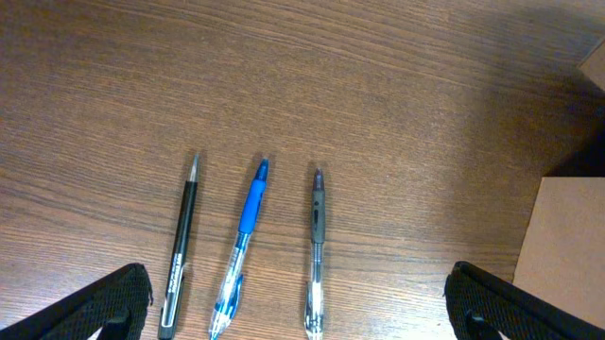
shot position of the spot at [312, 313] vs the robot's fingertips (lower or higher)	lower
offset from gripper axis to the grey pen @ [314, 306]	1 centimeter right and 12 centimeters down
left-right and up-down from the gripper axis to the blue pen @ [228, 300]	6 centimeters left and 11 centimeters down
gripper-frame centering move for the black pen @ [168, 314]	10 centimeters left and 12 centimeters down
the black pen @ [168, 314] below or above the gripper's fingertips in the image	below
